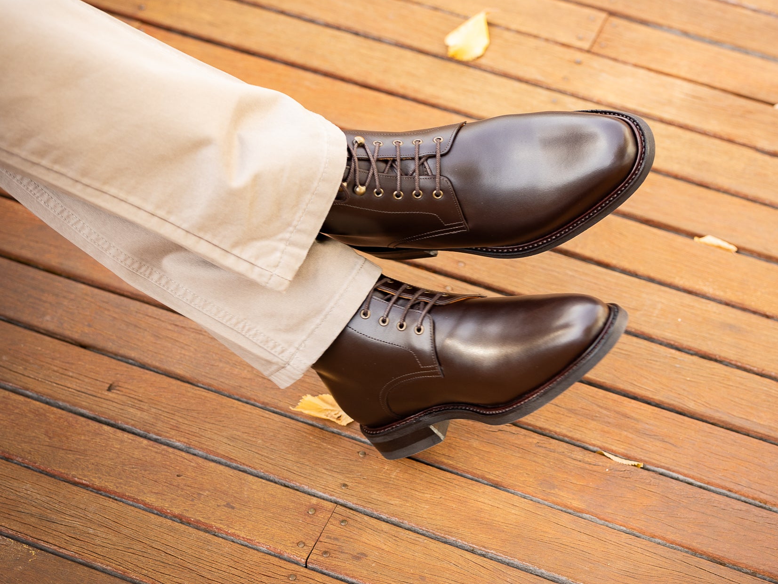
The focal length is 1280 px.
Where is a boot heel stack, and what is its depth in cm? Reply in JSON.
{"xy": [406, 439], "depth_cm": 113.7}
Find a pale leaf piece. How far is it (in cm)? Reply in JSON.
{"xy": [322, 408], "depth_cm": 119.1}
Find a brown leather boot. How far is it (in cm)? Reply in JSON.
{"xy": [489, 184], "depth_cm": 110.0}
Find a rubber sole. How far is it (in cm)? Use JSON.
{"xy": [512, 411], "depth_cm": 107.9}
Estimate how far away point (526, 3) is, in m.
1.465
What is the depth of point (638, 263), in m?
1.278
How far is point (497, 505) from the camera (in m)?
1.153
